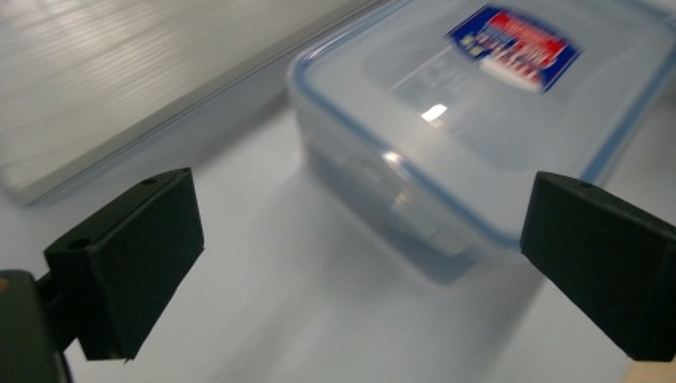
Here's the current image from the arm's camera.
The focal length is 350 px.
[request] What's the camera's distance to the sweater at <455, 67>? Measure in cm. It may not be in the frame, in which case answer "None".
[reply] None
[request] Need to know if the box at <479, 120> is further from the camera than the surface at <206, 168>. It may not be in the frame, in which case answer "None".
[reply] no
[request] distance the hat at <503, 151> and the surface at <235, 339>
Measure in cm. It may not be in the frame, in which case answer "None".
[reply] None
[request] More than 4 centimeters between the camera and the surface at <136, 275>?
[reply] yes
